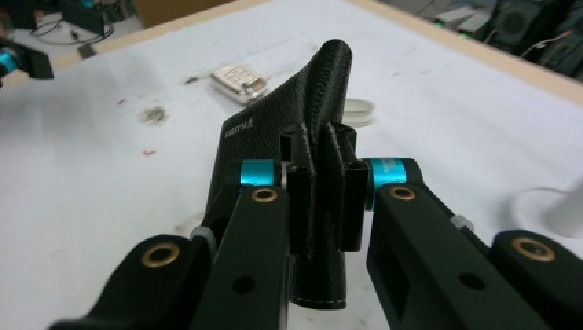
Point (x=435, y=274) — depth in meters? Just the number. 0.050
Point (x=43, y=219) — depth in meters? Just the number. 0.231
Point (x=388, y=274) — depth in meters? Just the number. 0.072
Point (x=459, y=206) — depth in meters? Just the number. 0.217
